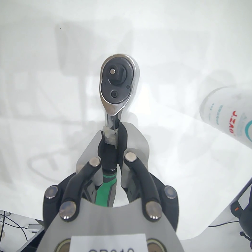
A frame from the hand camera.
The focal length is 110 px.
Question: Of the spot at <90, 102> and the white bottle @ <236, 114>, which lies nearer to the camera?
Answer: the white bottle @ <236, 114>

Question: Depth estimate for the ratchet wrench @ <117, 81>, please. Report lengths in centimeters.
Answer: 9.2 cm

Question: Find the depth of the spot at <166, 116>. Report lengths in centimeters.
Answer: 12.6 cm

Question: Next, the distance between the white bottle @ <236, 114> and the spot at <182, 228>. Report lengths in centimeters.
Answer: 23.6 cm

